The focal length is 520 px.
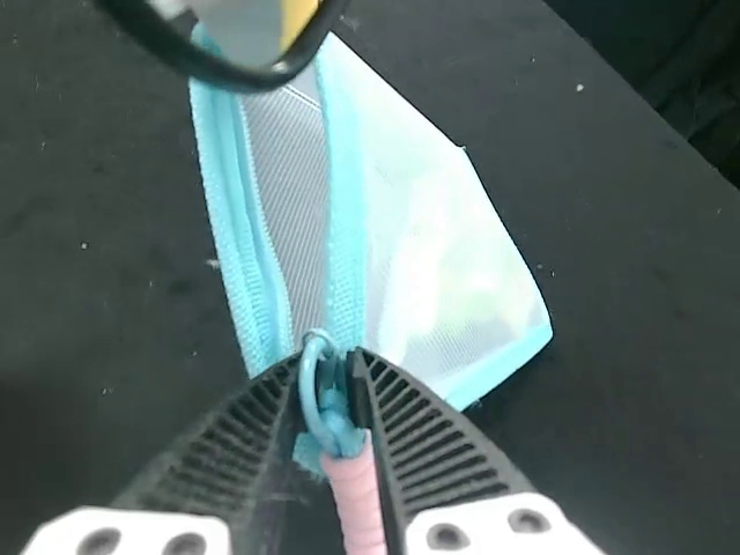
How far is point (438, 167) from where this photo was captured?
0.281 meters

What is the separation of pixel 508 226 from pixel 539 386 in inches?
3.75

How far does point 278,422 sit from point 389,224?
15.5 centimetres

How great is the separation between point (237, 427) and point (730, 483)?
0.942 ft

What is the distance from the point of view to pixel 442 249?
25.2 cm

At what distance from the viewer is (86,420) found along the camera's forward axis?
0.706ft

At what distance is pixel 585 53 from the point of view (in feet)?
1.322

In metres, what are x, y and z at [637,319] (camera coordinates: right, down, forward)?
(0.158, 0.029, 0.303)

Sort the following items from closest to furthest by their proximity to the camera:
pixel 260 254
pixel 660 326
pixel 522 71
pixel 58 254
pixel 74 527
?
pixel 74 527 → pixel 260 254 → pixel 58 254 → pixel 660 326 → pixel 522 71

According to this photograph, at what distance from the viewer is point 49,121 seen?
0.272 m

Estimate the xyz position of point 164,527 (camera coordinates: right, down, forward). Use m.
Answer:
(-0.027, 0.036, 0.073)

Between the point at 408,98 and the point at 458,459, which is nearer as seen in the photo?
the point at 458,459

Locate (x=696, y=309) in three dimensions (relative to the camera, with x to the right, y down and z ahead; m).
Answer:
(0.200, 0.024, 0.316)

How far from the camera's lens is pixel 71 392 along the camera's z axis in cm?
21.8

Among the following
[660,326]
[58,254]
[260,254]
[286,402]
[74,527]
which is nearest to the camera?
[74,527]

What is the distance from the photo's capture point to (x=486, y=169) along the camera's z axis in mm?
326

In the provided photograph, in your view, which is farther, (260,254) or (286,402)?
(260,254)

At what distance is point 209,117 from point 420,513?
0.108m

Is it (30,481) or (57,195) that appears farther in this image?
(57,195)

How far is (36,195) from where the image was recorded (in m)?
0.252

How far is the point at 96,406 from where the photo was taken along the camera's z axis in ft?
0.716

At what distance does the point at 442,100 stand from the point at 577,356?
0.594ft

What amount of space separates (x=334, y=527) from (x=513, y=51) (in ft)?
1.105
